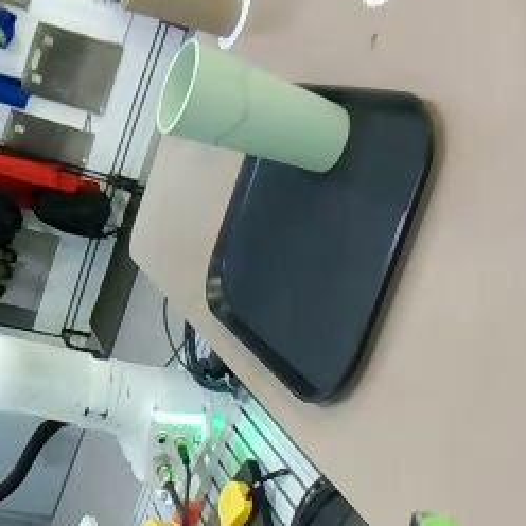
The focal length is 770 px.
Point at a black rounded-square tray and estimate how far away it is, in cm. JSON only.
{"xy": [310, 247], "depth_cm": 69.3}
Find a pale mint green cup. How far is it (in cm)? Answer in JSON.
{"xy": [221, 102], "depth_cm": 61.2}
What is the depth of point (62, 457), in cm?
441.6
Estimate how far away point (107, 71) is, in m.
4.298
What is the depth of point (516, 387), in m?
0.424
